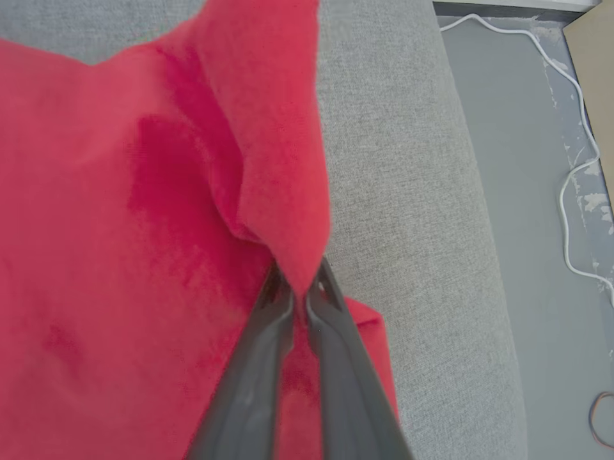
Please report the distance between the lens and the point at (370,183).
The depth is 0.167 m.
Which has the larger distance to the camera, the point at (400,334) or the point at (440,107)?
It's the point at (440,107).
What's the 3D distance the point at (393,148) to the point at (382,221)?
Close to 0.043 m.
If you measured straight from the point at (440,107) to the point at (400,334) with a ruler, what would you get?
Around 0.138 m.
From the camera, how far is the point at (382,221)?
Around 0.166 m.
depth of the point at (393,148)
Maybe 0.175 m.
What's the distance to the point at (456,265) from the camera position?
I'd estimate 0.178 m.
